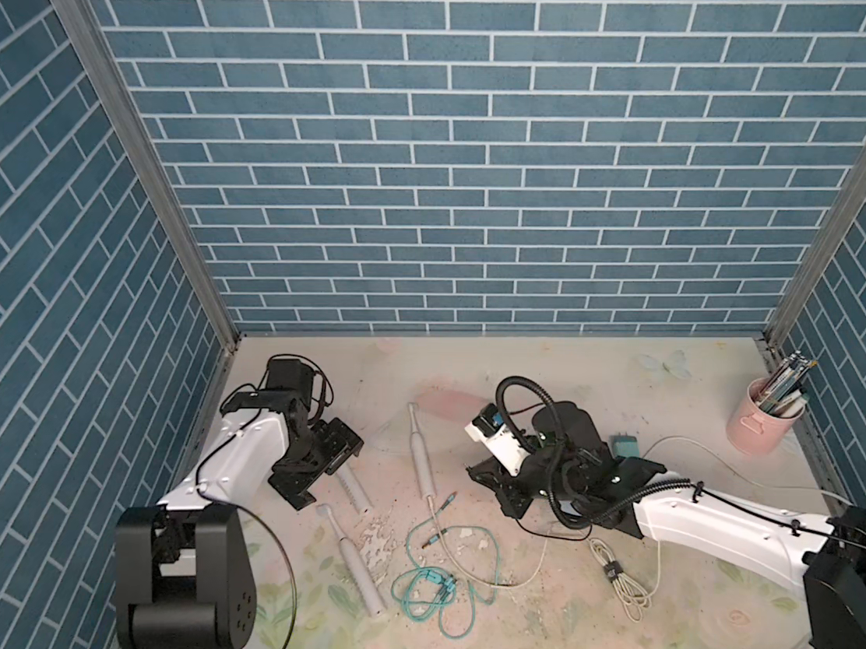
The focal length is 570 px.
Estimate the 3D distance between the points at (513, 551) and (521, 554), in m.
0.013
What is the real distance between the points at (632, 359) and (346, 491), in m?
0.649
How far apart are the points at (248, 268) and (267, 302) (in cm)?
8.9
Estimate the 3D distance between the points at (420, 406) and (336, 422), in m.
0.258
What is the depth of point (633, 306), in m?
1.220
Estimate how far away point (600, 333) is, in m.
1.274
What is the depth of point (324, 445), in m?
0.817
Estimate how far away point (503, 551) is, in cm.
92.5
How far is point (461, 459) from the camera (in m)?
1.035
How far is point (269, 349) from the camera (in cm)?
122.3
